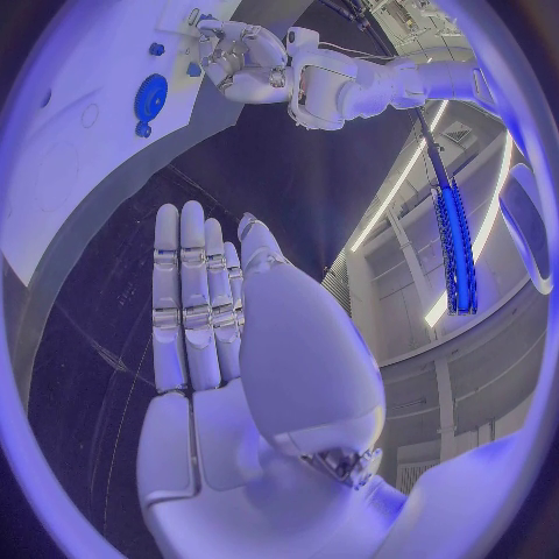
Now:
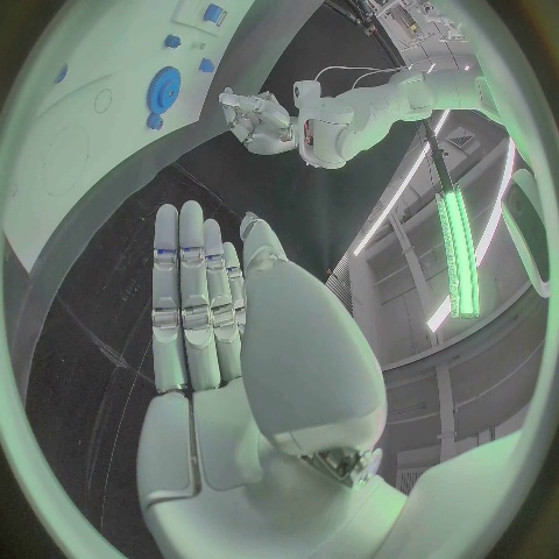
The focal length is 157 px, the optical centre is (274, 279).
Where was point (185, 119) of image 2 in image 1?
[175, 124]
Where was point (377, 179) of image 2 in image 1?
[373, 175]
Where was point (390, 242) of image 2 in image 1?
[388, 238]
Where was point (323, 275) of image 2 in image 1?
[320, 272]
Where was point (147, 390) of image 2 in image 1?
[146, 391]
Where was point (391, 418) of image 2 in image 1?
[391, 413]
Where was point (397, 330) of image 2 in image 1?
[396, 325]
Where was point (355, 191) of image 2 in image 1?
[351, 187]
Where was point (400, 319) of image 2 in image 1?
[398, 314]
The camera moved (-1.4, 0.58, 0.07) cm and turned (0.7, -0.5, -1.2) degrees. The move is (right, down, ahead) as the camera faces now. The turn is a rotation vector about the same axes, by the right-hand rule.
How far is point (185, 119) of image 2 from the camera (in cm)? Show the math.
Same point in image 1: (175, 124)
Lens distortion: too large to triangulate
Depth by eye ≈ 22.8 cm
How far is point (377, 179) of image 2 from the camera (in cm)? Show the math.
Same point in image 1: (373, 175)
Lens distortion: too large to triangulate
Depth by eye ≈ 101.0 cm
